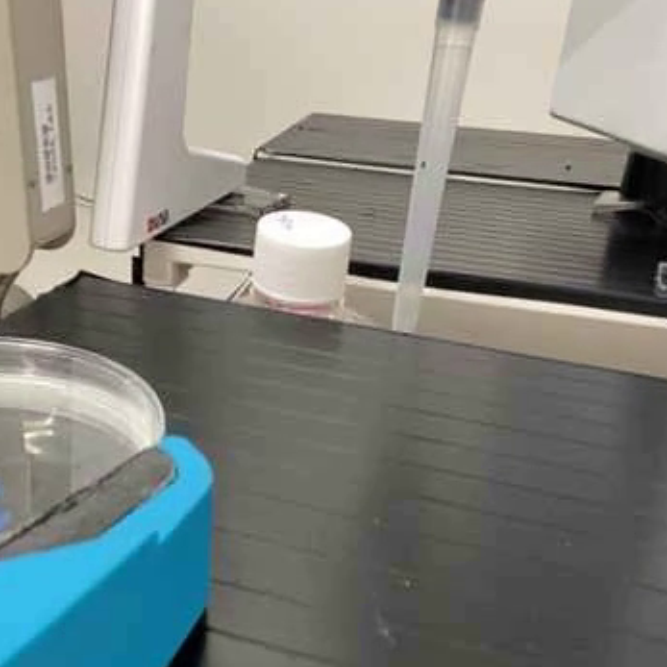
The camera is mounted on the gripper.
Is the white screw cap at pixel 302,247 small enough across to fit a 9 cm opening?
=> yes
